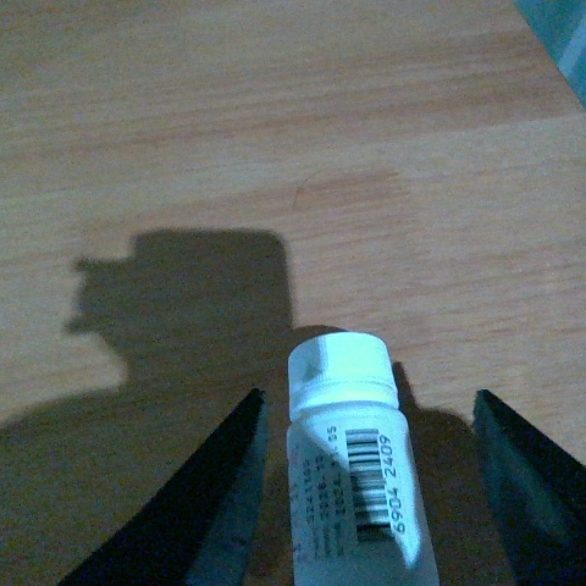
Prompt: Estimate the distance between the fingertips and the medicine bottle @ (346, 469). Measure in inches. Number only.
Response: 0.5

